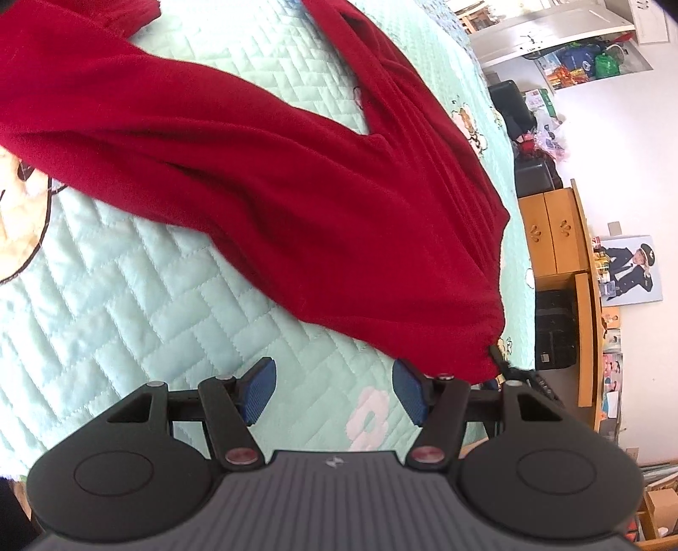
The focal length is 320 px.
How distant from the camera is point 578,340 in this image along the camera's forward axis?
3.330 ft

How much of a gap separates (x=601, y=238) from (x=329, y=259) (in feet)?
6.090

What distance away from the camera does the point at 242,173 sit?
0.144 meters

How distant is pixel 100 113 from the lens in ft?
0.306

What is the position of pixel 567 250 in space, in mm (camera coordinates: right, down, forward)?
(997, -157, 1068)

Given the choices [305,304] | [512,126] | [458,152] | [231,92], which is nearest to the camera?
[231,92]

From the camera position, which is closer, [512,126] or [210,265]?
[210,265]

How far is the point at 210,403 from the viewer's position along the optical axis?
8.1 cm

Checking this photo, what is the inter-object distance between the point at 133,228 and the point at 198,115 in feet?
0.202

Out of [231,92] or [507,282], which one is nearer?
[231,92]

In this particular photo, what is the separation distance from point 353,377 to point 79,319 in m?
0.163

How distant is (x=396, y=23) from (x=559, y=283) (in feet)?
4.134

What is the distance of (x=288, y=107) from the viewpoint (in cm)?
16.3

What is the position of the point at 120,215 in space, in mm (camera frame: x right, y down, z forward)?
(-93, -31, 113)

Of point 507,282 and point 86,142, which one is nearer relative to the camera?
point 86,142

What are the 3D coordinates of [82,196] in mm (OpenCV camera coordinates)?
(-107, -39, 99)

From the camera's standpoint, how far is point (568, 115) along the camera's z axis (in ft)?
5.008

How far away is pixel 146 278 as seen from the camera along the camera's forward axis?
120 mm

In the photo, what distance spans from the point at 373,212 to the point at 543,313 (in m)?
1.390

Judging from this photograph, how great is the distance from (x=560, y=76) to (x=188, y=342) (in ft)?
9.651

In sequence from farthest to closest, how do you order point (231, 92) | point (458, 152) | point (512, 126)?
point (512, 126), point (458, 152), point (231, 92)

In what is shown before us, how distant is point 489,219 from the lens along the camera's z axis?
427 mm

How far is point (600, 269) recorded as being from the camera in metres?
1.196
